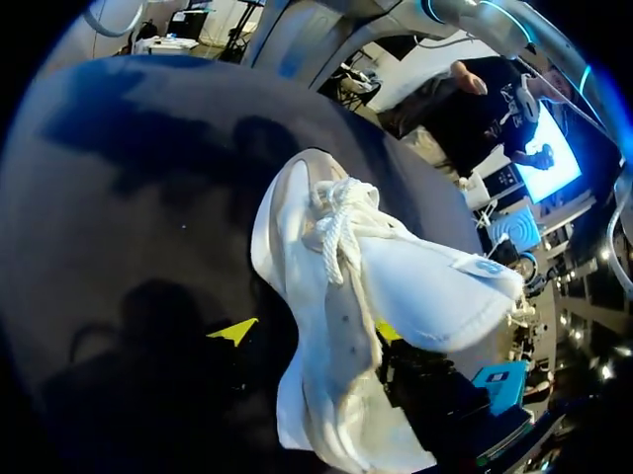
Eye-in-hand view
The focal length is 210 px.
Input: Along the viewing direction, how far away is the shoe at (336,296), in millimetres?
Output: approximately 88 mm
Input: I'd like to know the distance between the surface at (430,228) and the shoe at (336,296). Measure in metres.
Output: approximately 0.376 m
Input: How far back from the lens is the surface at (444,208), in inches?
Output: approximately 19.1 in
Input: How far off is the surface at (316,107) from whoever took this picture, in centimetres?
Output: approximately 33.0 cm
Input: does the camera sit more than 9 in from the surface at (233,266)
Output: nope
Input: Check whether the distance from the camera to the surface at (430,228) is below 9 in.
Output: nope
